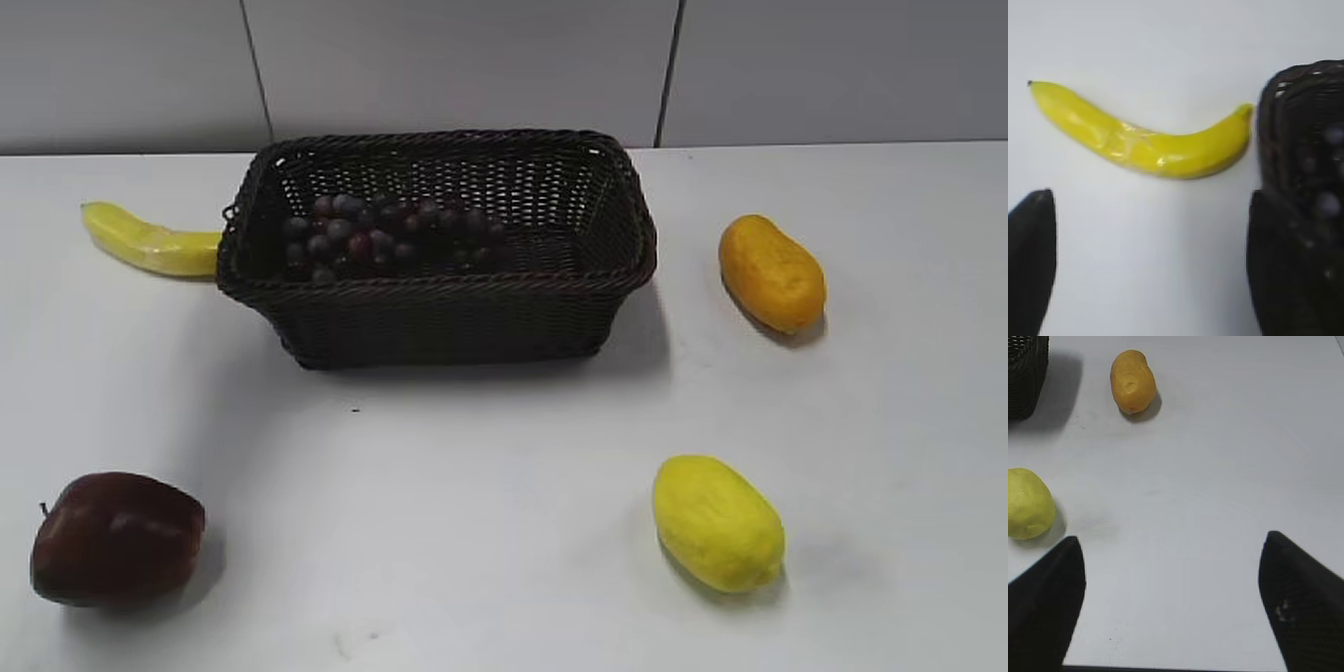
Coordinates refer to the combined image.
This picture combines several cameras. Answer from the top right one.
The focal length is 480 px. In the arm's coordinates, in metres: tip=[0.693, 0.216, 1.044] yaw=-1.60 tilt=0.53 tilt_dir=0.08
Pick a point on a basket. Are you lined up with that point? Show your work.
Basket: at (1274, 95)
Going straight down, the gripper lands at: (1167, 192)
Offset right in the image ≈ 0.073 m
Offset up in the image ≈ 0.068 m
Image right, in the arm's axes = (cos(yaw), sin(yaw)) = (cos(-1.60), sin(-1.60)) = (-0.029, -1.000)
Image up, in the arm's axes = (-sin(yaw), cos(yaw)) = (1.000, -0.029)
Move = offset right × image right + offset up × image up = 0.073 × (-0.029, -1.000) + 0.068 × (1.000, -0.029) = (0.066, -0.075) m
Target = tip + move = (0.693, 0.216) + (0.066, -0.075) = (0.759, 0.141) m
Length of the move = √(0.066² + (-0.075)²) = 0.100 m
Lined up (within 0.02 m)? 0.100 ≥ 0.02, so no
